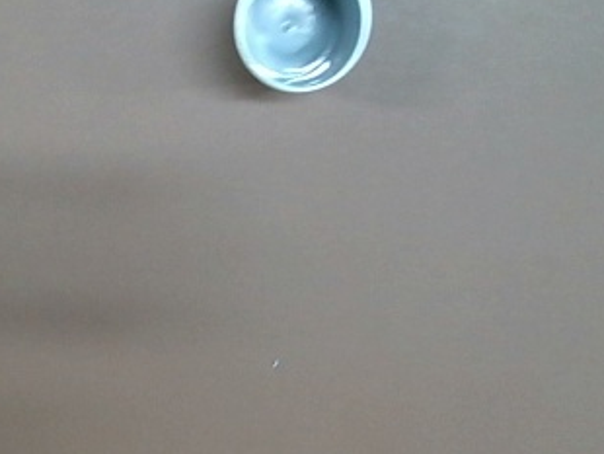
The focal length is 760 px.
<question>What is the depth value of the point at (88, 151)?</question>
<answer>576 mm</answer>
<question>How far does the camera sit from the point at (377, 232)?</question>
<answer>615 mm</answer>
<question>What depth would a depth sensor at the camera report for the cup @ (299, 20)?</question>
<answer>568 mm</answer>
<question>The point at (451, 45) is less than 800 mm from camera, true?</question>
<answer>Yes</answer>
